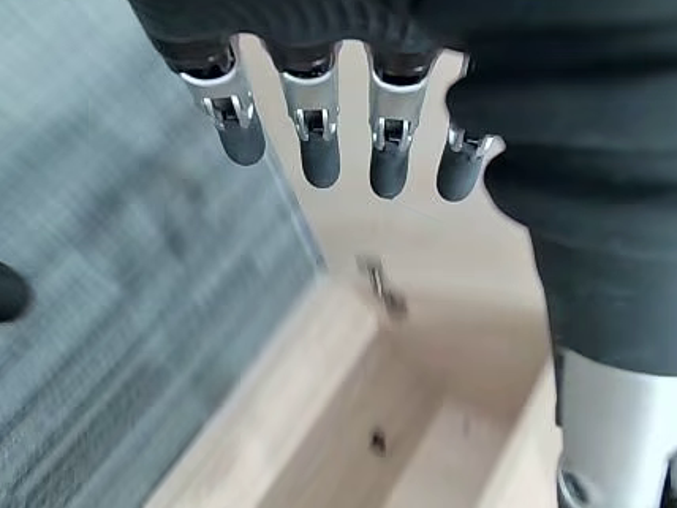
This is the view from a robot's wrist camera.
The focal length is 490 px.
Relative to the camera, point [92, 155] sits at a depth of 0.591 meters.
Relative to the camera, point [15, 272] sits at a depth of 0.548 meters.
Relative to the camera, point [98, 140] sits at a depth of 0.594 meters.
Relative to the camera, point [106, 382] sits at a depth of 0.605 meters.
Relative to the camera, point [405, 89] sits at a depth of 0.150 meters.
